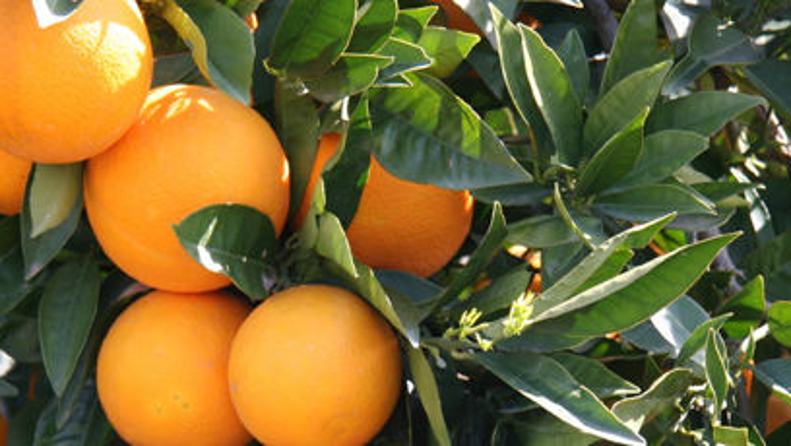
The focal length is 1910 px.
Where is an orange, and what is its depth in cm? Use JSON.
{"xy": [183, 181], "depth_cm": 71.6}
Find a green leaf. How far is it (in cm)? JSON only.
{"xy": [625, 295], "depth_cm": 70.7}
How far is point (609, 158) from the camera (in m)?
0.739
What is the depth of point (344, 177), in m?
0.732
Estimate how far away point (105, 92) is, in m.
0.694
